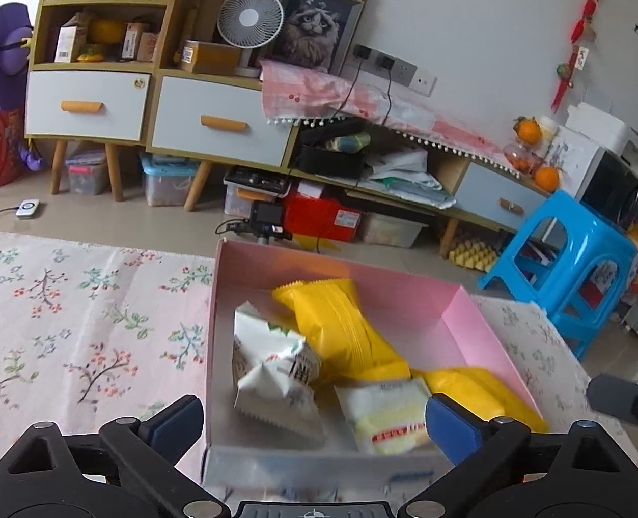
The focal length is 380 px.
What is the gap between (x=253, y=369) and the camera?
21.4 cm

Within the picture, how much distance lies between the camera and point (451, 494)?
59mm

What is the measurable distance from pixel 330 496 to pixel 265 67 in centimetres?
100.2

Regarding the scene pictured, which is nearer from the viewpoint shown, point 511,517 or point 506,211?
point 511,517

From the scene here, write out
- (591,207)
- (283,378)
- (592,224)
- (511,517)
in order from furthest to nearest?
(591,207)
(592,224)
(283,378)
(511,517)

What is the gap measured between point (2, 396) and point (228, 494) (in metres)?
0.166

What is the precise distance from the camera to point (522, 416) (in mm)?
225

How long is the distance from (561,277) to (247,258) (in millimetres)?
981

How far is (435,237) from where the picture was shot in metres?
1.417

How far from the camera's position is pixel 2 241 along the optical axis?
285mm

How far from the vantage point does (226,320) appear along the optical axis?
0.952ft

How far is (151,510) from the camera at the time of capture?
0.168ft

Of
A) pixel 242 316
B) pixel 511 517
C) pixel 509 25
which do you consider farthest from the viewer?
pixel 509 25

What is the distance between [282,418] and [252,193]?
0.930 meters

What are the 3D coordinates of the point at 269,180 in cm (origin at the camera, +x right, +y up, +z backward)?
(-14.1, 22.7, -107.0)

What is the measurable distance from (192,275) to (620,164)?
1.555 m

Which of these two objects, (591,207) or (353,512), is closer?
(353,512)

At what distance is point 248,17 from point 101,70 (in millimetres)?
412

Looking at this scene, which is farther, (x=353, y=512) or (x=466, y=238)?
(x=466, y=238)

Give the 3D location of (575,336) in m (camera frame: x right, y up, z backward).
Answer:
(0.826, -0.222, -1.000)

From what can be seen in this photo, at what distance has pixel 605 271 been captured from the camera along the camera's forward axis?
4.566 ft

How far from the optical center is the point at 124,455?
0.228 ft

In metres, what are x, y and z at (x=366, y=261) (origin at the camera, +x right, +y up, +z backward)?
(0.145, -0.006, -1.148)
